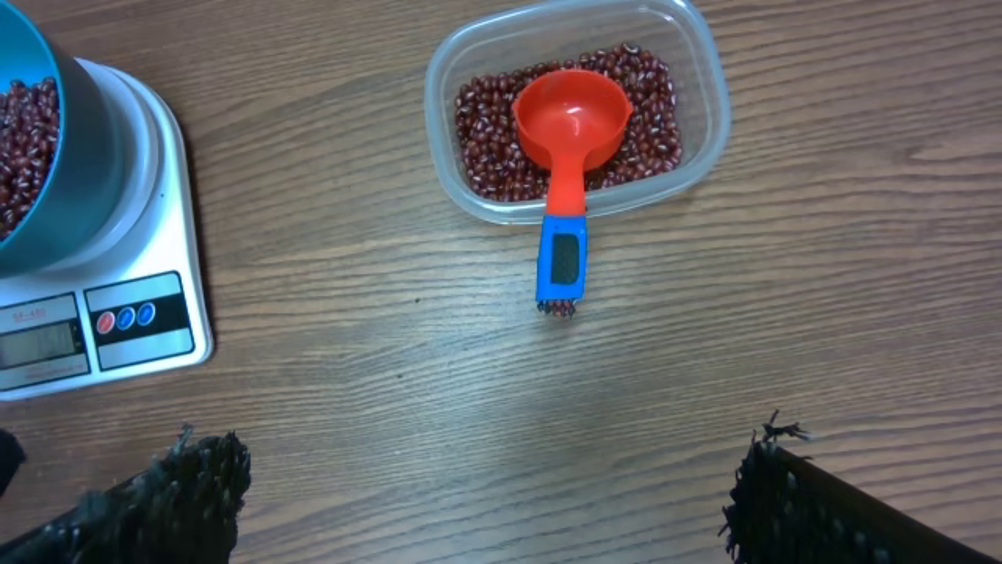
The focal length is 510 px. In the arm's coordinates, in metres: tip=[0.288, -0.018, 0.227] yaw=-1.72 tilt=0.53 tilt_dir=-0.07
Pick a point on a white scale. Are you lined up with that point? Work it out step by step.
White scale: at (102, 314)
Where the gripper would land: (516, 371)
Gap right in the image ≈ -0.273 m
Gap up in the image ≈ 0.036 m
Image right, in the arm's axes = (cos(yaw), sin(yaw)) = (cos(-1.72), sin(-1.72)) = (-0.149, -0.989)
Image up, in the arm's axes = (-sin(yaw), cos(yaw)) = (0.989, -0.149)
Move = gap right × image right + gap up × image up = -0.273 × (-0.149, -0.989) + 0.036 × (0.989, -0.149) = (0.076, 0.265) m
New position = tip + move = (0.288, -0.018) + (0.076, 0.265) = (0.364, 0.247) m
Distance to move = √(0.076² + 0.265²) = 0.276 m
Lined up (within 0.02 m)? 0.276 ≥ 0.02, so no
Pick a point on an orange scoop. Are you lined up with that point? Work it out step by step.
Orange scoop: at (572, 107)
Where the gripper would land: (516, 371)
Gap right in the image ≈ 0.035 m
Gap up in the image ≈ 0.164 m
Image right, in the arm's axes = (cos(yaw), sin(yaw)) = (cos(-1.72), sin(-1.72)) = (-0.149, -0.989)
Image up, in the arm's axes = (-sin(yaw), cos(yaw)) = (0.989, -0.149)
Move = gap right × image right + gap up × image up = 0.035 × (-0.149, -0.989) + 0.164 × (0.989, -0.149) = (0.157, -0.059) m
New position = tip + move = (0.288, -0.018) + (0.157, -0.059) = (0.445, -0.077) m
Distance to move = √(0.157² + (-0.059)²) = 0.168 m
Lined up (within 0.02 m)? 0.168 ≥ 0.02, so no
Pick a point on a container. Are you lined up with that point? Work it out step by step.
Container: at (544, 32)
Where the gripper would land: (516, 371)
Gap right in the image ≈ 0.017 m
Gap up in the image ≈ 0.197 m
Image right, in the arm's axes = (cos(yaw), sin(yaw)) = (cos(-1.72), sin(-1.72)) = (-0.149, -0.989)
Image up, in the arm's axes = (-sin(yaw), cos(yaw)) = (0.989, -0.149)
Move = gap right × image right + gap up × image up = 0.017 × (-0.149, -0.989) + 0.197 × (0.989, -0.149) = (0.192, -0.046) m
New position = tip + move = (0.288, -0.018) + (0.192, -0.046) = (0.480, -0.064) m
Distance to move = √(0.192² + (-0.046)²) = 0.197 m
Lined up (within 0.02 m)? 0.197 ≥ 0.02, so no
